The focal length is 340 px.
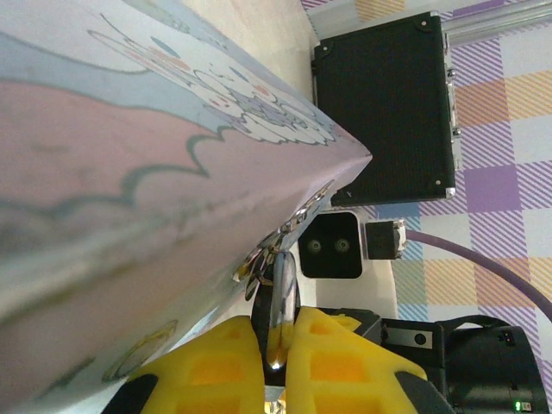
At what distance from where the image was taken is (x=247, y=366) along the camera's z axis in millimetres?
65

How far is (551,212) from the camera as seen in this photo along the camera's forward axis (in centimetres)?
60.4

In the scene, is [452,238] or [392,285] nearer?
[392,285]

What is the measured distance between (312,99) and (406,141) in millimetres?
183

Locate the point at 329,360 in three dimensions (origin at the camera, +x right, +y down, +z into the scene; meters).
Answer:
(0.012, 0.031, 0.069)

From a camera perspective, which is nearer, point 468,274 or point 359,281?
point 359,281

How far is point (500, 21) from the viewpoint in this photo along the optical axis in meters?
0.665

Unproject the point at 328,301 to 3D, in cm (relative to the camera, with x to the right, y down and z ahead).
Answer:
(3.7, 6.0, 21.9)

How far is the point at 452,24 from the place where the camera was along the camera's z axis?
694 mm

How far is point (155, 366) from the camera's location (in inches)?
2.55

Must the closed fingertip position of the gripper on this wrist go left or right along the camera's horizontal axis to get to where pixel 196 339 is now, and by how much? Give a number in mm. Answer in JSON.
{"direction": "left", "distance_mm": 18}

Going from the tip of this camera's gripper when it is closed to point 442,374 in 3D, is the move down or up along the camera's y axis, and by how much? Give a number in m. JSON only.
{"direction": "down", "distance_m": 0.051}

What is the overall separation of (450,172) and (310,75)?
11.34 inches

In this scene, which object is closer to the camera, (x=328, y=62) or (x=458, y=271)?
(x=328, y=62)

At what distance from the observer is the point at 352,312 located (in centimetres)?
18.2

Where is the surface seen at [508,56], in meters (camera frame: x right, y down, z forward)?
(0.476, -0.304, 0.671)

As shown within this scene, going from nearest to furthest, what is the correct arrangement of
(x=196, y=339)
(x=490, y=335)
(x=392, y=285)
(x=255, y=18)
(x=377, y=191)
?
(x=196, y=339) < (x=392, y=285) < (x=490, y=335) < (x=255, y=18) < (x=377, y=191)

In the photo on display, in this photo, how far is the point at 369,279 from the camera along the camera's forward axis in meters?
0.210

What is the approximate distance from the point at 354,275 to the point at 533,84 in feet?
2.285

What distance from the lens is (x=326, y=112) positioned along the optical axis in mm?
590

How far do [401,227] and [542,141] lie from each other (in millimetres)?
612

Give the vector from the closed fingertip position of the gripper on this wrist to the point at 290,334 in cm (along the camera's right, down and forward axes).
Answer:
(0.3, -0.8, -2.0)

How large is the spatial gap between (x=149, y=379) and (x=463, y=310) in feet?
2.327

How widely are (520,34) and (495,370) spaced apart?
732 millimetres

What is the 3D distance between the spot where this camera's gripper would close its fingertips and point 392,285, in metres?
0.136

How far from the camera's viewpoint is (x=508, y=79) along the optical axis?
0.665 metres

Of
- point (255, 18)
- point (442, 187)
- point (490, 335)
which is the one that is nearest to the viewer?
point (490, 335)
